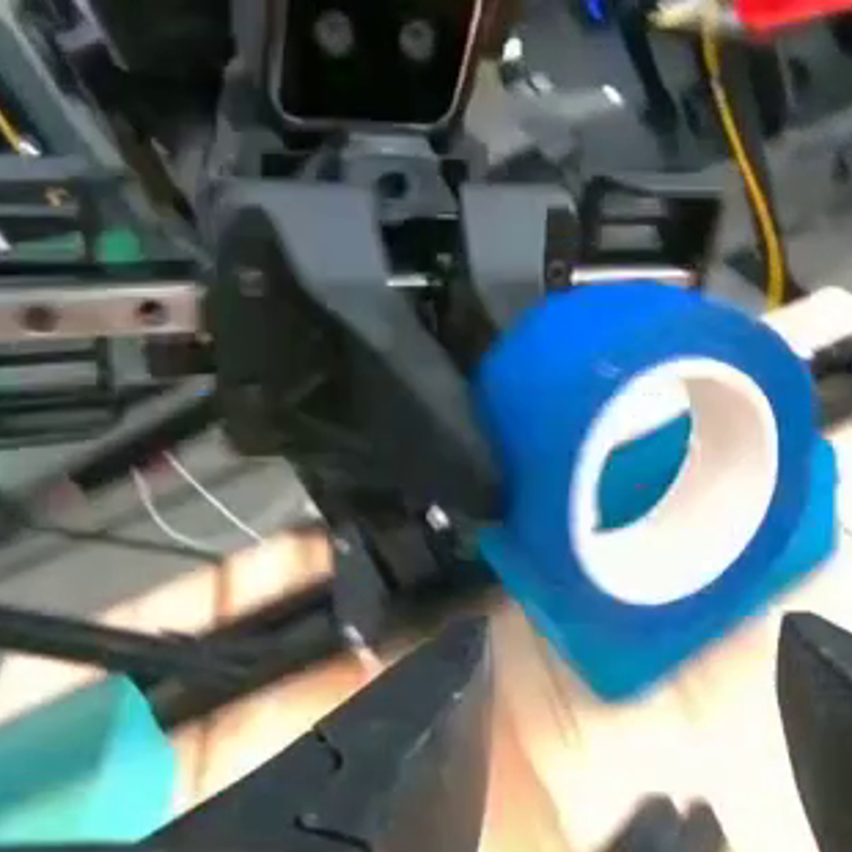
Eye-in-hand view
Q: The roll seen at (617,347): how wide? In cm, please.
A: 5.5 cm or so.
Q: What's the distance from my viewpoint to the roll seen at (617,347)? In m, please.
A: 0.133 m, roughly.
